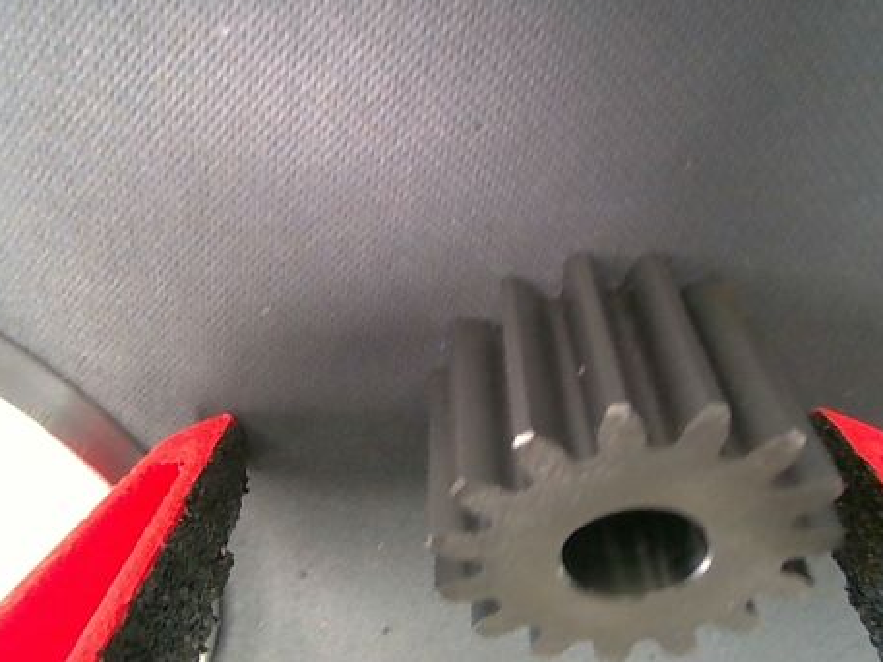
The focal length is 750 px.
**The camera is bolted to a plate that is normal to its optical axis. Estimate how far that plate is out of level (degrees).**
37 degrees

